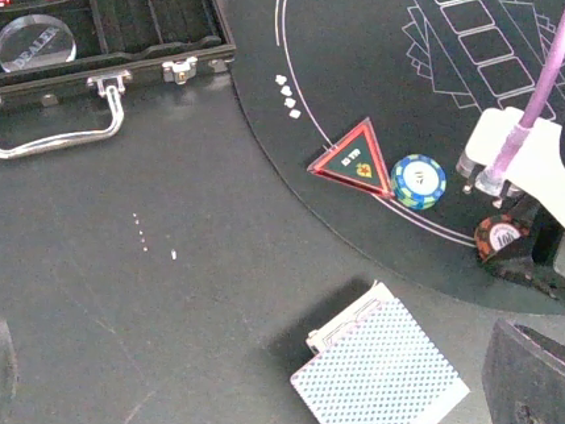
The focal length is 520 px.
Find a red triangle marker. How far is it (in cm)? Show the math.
Location: (354, 163)
Endpoints: (337, 143), (381, 195)
Size in the image = √((381 - 337)² + (195 - 143)²) = 68 px
Physical size ≈ 5.4 cm
Depth = focal length × physical size / size in the image = 520 × 5.4 / 68 = 41.3 cm
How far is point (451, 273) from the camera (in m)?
0.385
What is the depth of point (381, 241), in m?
0.389
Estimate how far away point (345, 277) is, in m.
0.377
